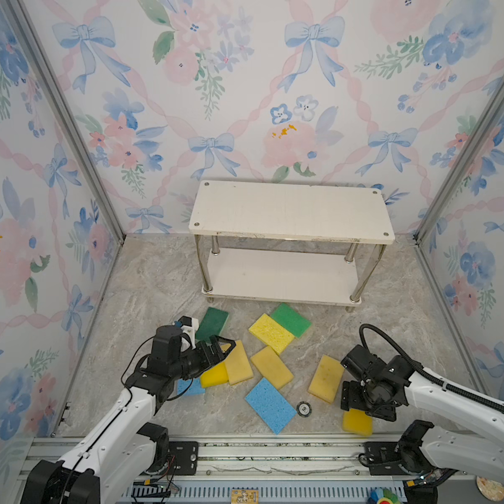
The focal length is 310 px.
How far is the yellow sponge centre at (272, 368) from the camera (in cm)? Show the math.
Real size ≈ 12.3 cm
Opposite edges: (257, 351), (286, 385)
Size in the image = √((286 - 257)² + (385 - 351)²) = 45 px
Distance from the camera = focal length · real size / size in the image = 310 · 12.3 / 45 = 84.7 cm
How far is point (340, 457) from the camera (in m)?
0.770
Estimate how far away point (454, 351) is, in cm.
93.7
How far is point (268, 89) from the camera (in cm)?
86.4
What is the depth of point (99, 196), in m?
1.081
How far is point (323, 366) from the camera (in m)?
0.887
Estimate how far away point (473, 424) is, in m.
0.495
